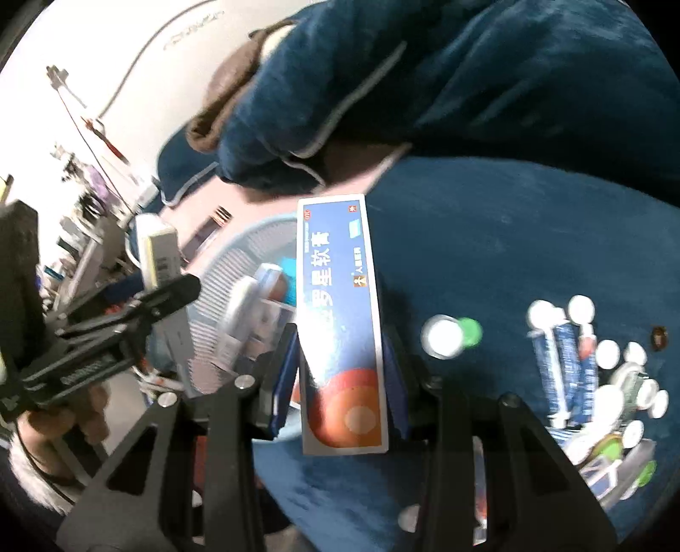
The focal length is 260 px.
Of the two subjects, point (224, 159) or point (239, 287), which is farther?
point (224, 159)

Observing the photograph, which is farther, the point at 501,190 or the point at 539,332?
the point at 501,190

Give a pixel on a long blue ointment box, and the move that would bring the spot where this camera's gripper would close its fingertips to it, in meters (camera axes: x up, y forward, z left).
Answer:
[340, 323], offset (0.015, -0.010, 0.000)

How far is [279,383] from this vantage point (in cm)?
8.3

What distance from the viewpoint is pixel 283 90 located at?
0.258 m

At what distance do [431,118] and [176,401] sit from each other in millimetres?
400

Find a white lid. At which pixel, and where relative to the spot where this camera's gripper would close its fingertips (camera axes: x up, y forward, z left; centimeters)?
[442,338], offset (-2.4, 10.6, -10.0)

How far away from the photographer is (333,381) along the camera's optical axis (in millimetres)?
110

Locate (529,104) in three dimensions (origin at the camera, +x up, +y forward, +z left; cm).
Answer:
(22.3, 21.3, -24.8)

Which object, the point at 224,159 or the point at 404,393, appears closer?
the point at 404,393

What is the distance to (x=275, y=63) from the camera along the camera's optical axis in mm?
242

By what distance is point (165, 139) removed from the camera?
2.132ft

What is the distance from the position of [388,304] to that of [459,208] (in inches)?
6.39

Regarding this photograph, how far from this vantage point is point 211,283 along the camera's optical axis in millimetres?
315

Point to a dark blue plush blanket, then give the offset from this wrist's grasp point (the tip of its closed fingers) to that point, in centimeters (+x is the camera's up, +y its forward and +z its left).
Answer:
(531, 238), offset (8.2, 12.0, -23.2)

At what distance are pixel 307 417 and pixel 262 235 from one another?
0.261 metres

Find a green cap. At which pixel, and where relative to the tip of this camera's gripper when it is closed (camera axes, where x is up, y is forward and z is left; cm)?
[470,331], offset (-1.7, 9.6, -12.6)

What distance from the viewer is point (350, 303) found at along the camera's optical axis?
122mm

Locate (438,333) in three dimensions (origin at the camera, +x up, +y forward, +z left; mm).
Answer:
(-56, 239, -98)

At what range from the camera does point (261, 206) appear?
49.3 cm

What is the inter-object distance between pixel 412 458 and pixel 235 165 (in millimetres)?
451
